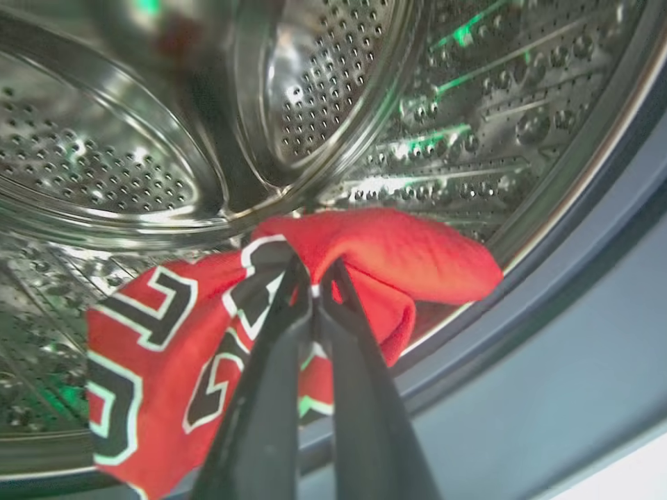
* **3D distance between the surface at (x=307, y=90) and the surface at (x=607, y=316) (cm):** 33.9
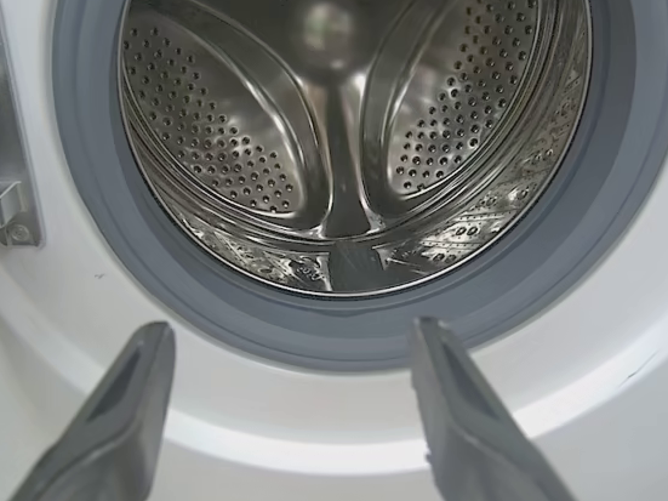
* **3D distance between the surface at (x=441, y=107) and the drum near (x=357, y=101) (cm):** 10.3
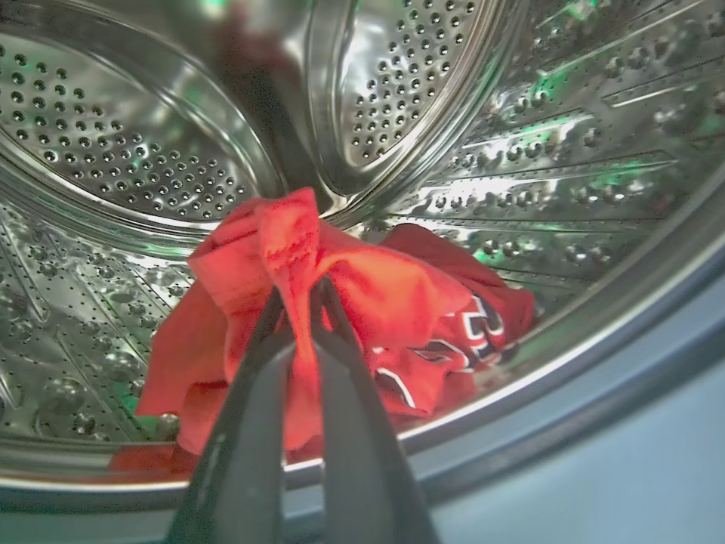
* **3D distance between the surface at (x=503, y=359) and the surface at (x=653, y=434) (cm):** 7.5
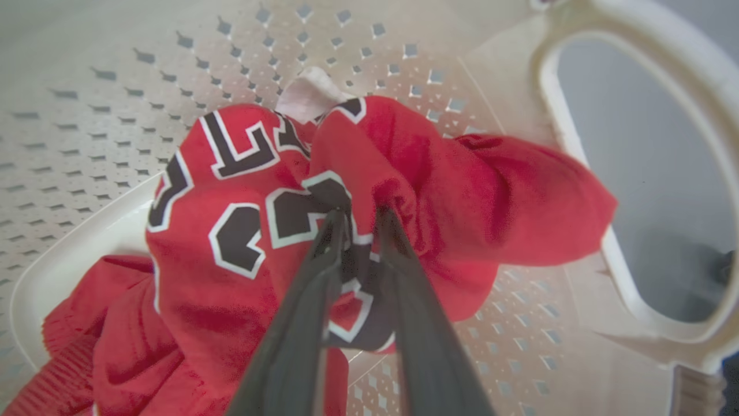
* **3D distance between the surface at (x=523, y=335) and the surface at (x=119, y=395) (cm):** 19.6
